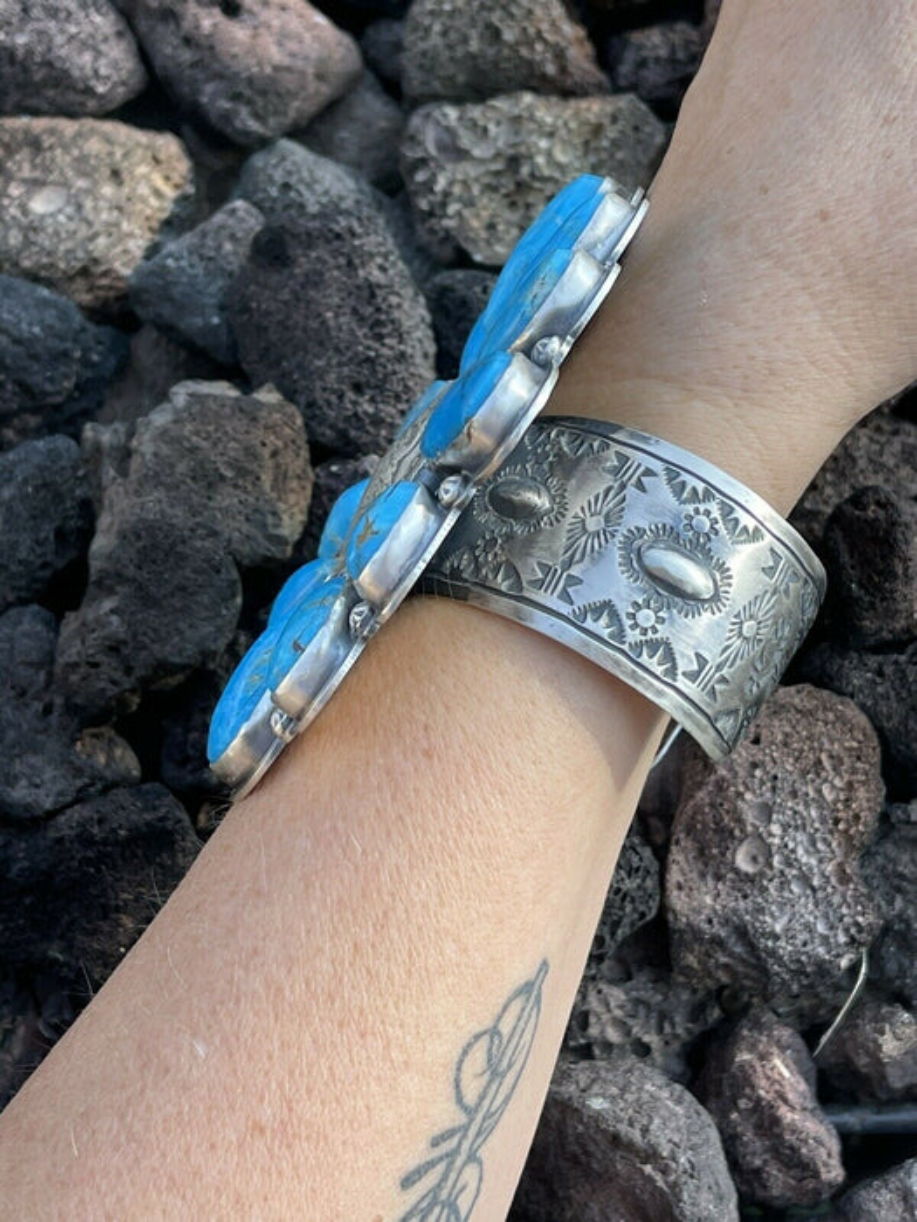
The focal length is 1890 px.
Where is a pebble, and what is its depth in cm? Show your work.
Pixel: (517, 163)
Endpoints: (413, 194), (657, 121)
Apparent size = sqrt((657 - 413)^2 + (194 - 121)^2) = 255 px
True size: about 5.7 cm
Depth = focal length * true size / apparent size = 1890 * 5.7 / 255 = 42.2 cm
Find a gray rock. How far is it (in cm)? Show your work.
Pixel: (778, 856)
Endpoints: (753, 995), (813, 688)
Apparent size = sqrt((813 - 753)^2 + (995 - 688)^2) = 313 px
True size: about 6.0 cm
Depth = focal length * true size / apparent size = 1890 * 6.0 / 313 = 36.2 cm
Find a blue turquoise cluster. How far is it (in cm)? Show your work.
Pixel: (418, 473)
Endpoints: (219, 772), (606, 180)
Apparent size = sqrt((606 - 219)^2 + (772 - 180)^2) = 707 px
True size: about 11.0 cm
Depth = focal length * true size / apparent size = 1890 * 11.0 / 707 = 29.4 cm
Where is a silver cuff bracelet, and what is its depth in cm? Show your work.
Pixel: (638, 568)
Endpoints: (481, 487), (795, 648)
Apparent size = sqrt((795 - 481)^2 + (648 - 487)^2) = 353 px
True size: about 5.4 cm
Depth = focal length * true size / apparent size = 1890 * 5.4 / 353 = 28.9 cm
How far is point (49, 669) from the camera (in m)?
0.381
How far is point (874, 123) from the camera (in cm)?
30.0
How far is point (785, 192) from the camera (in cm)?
30.2
